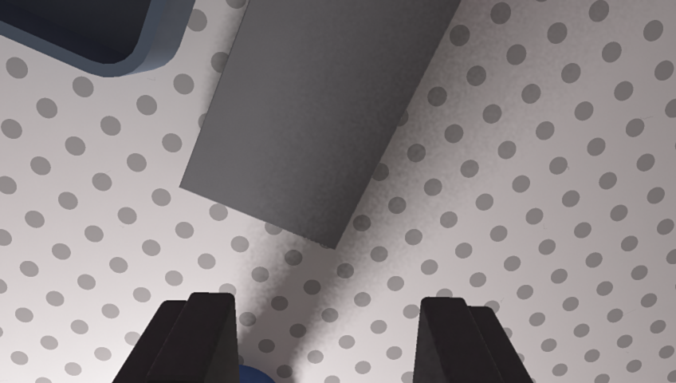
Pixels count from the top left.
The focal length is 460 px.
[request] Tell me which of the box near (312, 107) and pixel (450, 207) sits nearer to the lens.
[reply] The box near (312, 107)
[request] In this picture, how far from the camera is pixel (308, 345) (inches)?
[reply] Around 16 inches
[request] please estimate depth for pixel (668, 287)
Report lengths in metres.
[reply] Around 0.40 metres
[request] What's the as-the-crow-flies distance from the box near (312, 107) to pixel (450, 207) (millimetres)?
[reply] Around 143 millimetres
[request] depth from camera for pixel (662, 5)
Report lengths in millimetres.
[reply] Around 326 millimetres
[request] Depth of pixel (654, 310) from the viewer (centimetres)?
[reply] Around 41 centimetres
